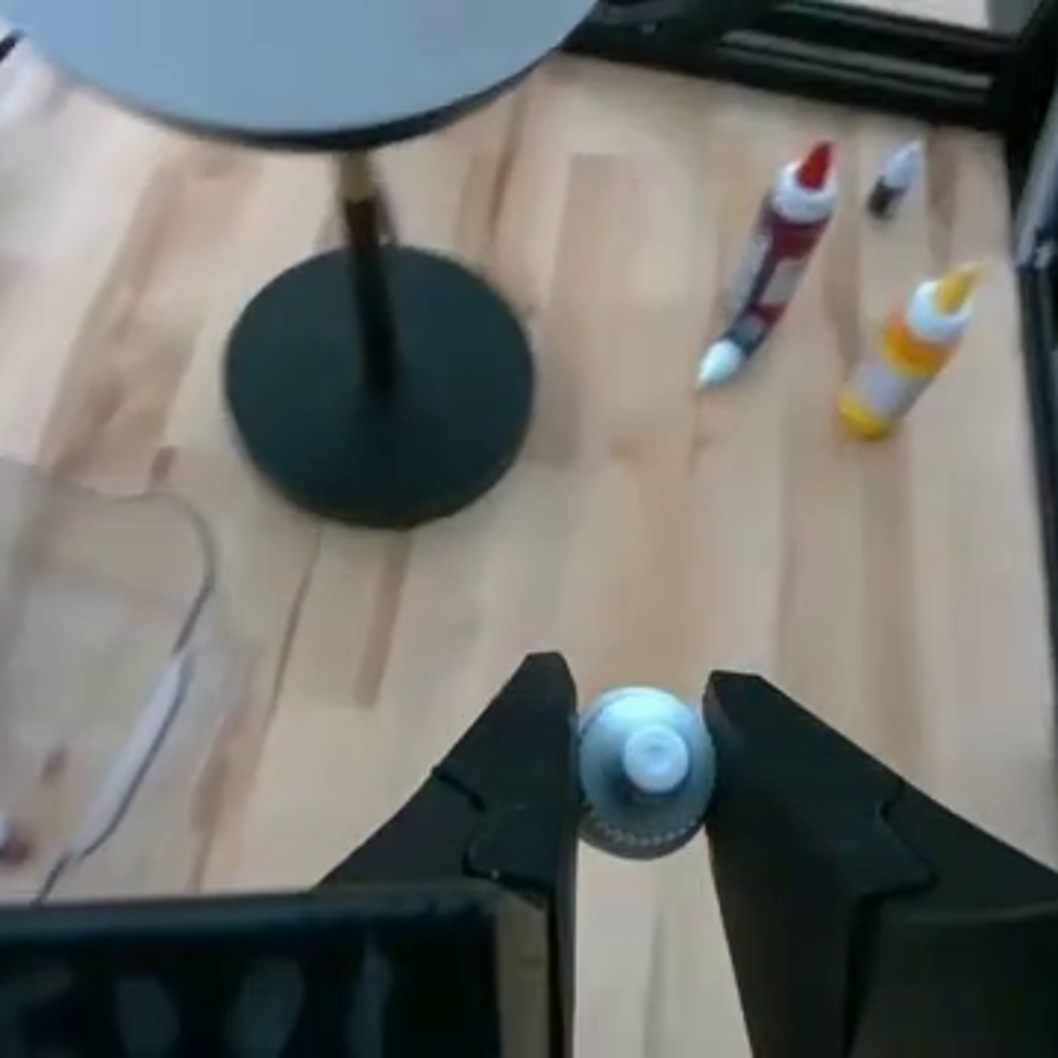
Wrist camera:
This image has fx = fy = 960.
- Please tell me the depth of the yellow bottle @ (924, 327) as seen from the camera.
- 435 mm
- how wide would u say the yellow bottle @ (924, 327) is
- 35 mm
